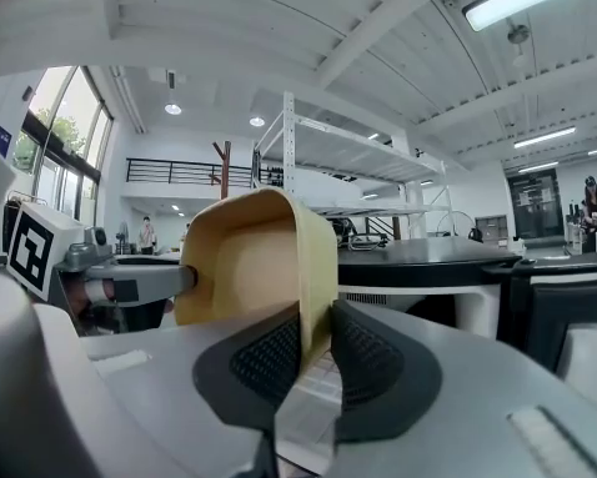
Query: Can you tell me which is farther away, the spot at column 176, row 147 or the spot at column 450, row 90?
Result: The spot at column 176, row 147
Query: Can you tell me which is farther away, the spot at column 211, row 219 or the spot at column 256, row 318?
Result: The spot at column 211, row 219
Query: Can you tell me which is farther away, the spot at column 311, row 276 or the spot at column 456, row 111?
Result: The spot at column 456, row 111
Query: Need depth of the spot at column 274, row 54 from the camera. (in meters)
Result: 1.27 metres
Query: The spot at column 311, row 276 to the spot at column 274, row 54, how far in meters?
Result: 2.09 metres
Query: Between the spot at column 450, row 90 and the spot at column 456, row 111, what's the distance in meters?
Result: 0.53 metres
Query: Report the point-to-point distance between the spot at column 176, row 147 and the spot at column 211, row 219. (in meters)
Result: 7.19 metres
